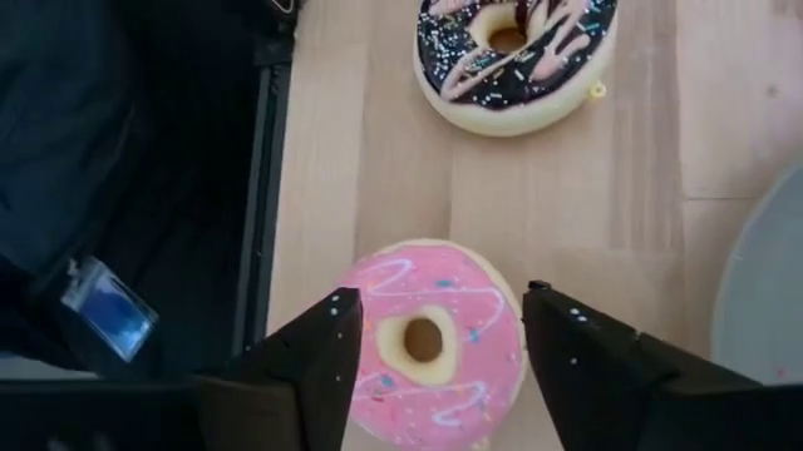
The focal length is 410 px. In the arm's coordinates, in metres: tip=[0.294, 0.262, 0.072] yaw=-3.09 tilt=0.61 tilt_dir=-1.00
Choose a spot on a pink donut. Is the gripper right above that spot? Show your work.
Pink donut: pixel (433, 345)
Going straight down, the gripper lands at: (470, 295)
Offset right in the image ≈ -0.018 m
Offset up in the image ≈ -0.020 m
Image right, in the arm's axes = (cos(yaw), sin(yaw)) = (cos(-3.09), sin(-3.09)) = (-0.999, -0.052)
Image up, in the arm's axes = (-sin(yaw), cos(yaw)) = (0.052, -0.999)
Move = offset right × image right + offset up × image up = -0.018 × (-0.999, -0.052) + (-0.020) × (0.052, -0.999) = (0.017, 0.021) m
New position = tip + move = (0.294, 0.262) + (0.017, 0.021) = (0.311, 0.283) m
Length of the move = √(0.017² + 0.021²) = 0.027 m
Lined up (within 0.02 m)? 0.027 ≥ 0.02, so no
